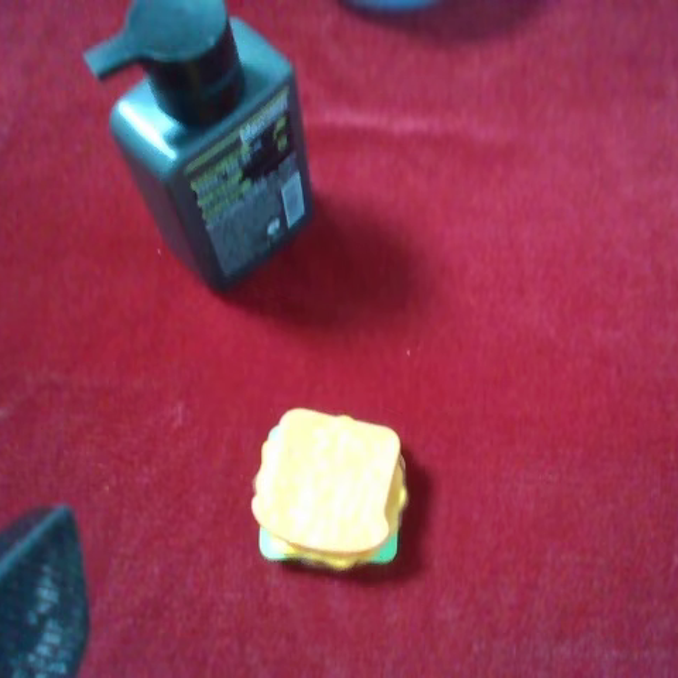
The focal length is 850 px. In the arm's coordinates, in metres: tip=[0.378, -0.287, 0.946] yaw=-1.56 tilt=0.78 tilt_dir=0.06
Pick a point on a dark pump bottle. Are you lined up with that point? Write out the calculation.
Dark pump bottle: at (208, 130)
Spot straight below the gripper: (423, 643)
Error right in the image ≈ -0.067 m
Error up in the image ≈ 0.162 m
Image right, in the arm's axes = (cos(yaw), sin(yaw)) = (cos(-1.56), sin(-1.56)) = (0.011, -1.000)
Image up, in the arm's axes = (-sin(yaw), cos(yaw)) = (1.000, 0.011)
Move = error right × image right + error up × image up = -0.067 × (0.011, -1.000) + 0.162 × (1.000, 0.011) = (0.161, 0.069) m
Target = tip + move = (0.378, -0.287) + (0.161, 0.069) = (0.539, -0.218) m
Distance to move = √(0.161² + 0.069²) = 0.175 m
Lined up (within 0.02 m)? 0.175 ≥ 0.02, so no
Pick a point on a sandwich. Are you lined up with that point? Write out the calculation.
Sandwich: at (331, 495)
Spot straight below the gripper: (423, 643)
Error right in the image ≈ -0.032 m
Error up in the image ≈ 0.051 m
Image right, in the arm's axes = (cos(yaw), sin(yaw)) = (cos(-1.56), sin(-1.56)) = (0.011, -1.000)
Image up, in the arm's axes = (-sin(yaw), cos(yaw)) = (1.000, 0.011)
Move = error right × image right + error up × image up = -0.032 × (0.011, -1.000) + 0.051 × (1.000, 0.011) = (0.051, 0.033) m
Target = tip + move = (0.378, -0.287) + (0.051, 0.033) = (0.429, -0.254) m
Distance to move = √(0.051² + 0.033²) = 0.061 m
Lined up (within 0.02 m)? 0.061 ≥ 0.02, so no
